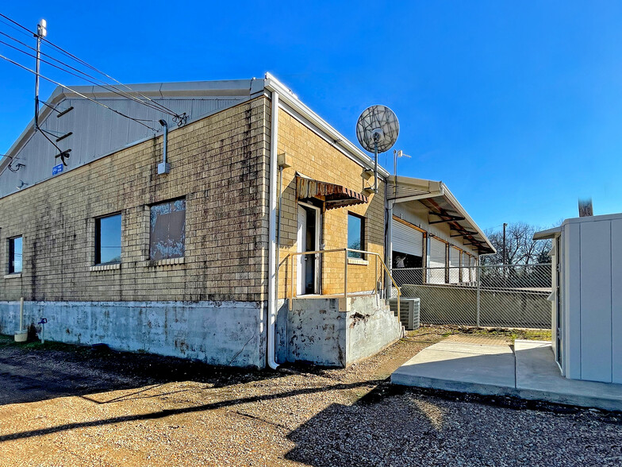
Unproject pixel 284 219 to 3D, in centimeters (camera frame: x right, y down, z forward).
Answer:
(-50, -26, 760)

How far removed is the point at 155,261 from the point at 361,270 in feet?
16.7

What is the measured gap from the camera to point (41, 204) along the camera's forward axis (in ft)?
40.1

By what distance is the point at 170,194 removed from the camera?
8.57 meters

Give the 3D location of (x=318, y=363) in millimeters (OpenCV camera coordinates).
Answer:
(132, 2280, 7102)

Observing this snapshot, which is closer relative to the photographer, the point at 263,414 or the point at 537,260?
the point at 263,414

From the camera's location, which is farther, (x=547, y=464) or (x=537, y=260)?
(x=537, y=260)

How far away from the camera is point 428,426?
4344mm

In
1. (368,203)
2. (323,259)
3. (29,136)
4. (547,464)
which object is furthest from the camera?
(29,136)

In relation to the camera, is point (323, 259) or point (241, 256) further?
point (323, 259)

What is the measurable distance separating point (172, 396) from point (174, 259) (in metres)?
3.23

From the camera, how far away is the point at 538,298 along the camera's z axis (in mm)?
11578

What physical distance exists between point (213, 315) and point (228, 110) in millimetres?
3890

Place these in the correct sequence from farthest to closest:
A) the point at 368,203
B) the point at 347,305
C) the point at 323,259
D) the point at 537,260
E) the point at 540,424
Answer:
the point at 537,260 → the point at 368,203 → the point at 323,259 → the point at 347,305 → the point at 540,424

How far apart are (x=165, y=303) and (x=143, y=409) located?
338cm

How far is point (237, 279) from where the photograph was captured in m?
7.24

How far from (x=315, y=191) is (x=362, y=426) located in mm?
4463

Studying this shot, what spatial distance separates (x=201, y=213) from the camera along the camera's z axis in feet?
26.1

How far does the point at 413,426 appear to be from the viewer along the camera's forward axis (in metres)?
4.38

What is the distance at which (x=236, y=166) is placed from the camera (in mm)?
7523

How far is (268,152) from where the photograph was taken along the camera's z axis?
287 inches

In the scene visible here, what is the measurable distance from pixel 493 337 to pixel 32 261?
1333cm

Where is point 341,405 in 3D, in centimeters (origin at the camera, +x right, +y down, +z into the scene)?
(39, 218, 512)
